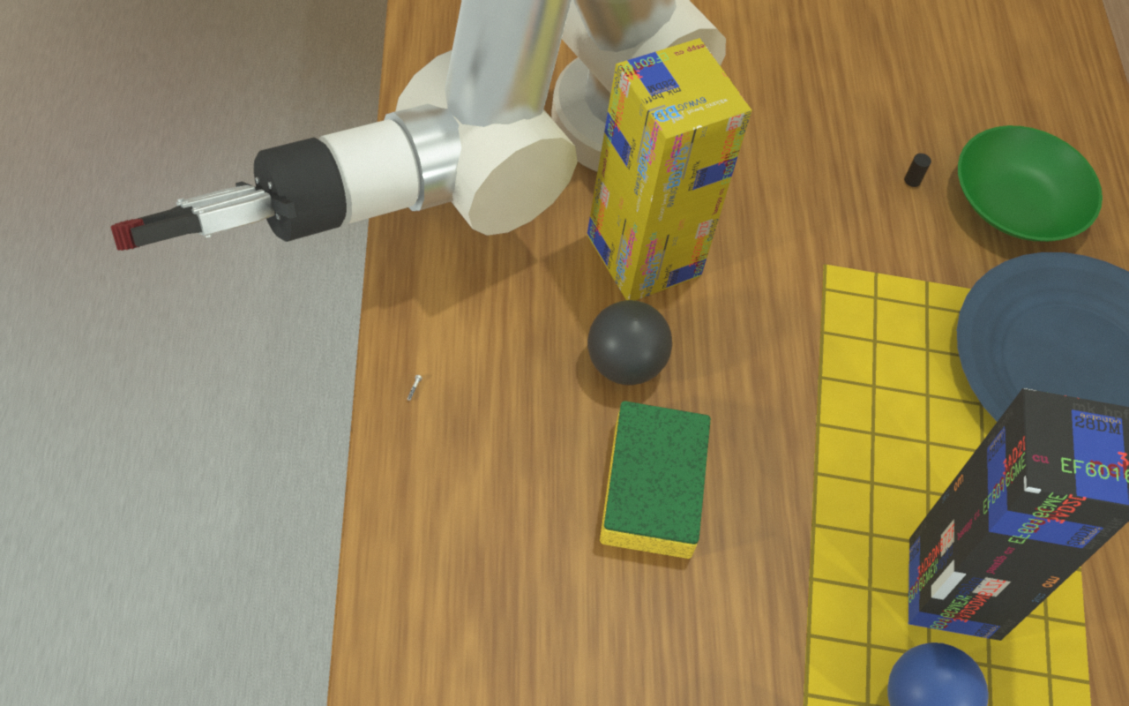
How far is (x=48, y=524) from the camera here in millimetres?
1773

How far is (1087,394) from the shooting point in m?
1.091

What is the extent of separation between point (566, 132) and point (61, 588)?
1.000 m

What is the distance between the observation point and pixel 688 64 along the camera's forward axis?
0.967 meters

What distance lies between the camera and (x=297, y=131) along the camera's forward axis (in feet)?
7.101

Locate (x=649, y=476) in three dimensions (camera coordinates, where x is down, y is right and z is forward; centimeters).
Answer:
(9.1, 6.3, 98.5)

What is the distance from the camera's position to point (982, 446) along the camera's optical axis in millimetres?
877

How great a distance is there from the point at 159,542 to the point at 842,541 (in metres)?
1.080

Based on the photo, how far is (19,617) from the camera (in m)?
1.704

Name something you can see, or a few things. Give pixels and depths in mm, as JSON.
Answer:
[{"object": "bowl", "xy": [1029, 184], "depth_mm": 1208}]

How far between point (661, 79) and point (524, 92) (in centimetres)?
9.9

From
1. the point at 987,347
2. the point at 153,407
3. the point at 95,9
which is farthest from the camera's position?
the point at 95,9

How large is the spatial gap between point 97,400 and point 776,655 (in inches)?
48.71

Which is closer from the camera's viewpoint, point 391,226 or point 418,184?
point 418,184

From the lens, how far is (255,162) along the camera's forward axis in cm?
96.8

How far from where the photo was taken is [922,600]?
3.116ft

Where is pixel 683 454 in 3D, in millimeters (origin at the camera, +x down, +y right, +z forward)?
(76, 89, 997)

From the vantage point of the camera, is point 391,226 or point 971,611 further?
point 391,226
